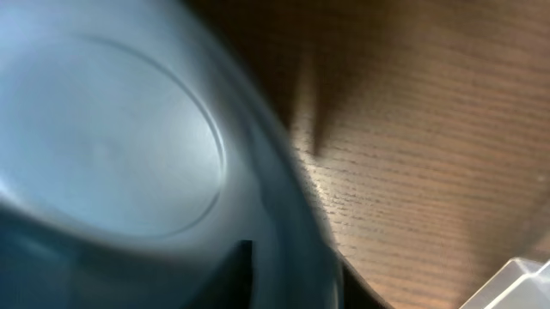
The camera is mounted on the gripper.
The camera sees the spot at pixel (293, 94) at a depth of 98 millimetres.
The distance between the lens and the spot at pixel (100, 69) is 90 millimetres.
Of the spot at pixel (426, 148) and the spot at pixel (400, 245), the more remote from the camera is the spot at pixel (400, 245).
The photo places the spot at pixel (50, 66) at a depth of 90 millimetres.
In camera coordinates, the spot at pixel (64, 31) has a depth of 85 millimetres.
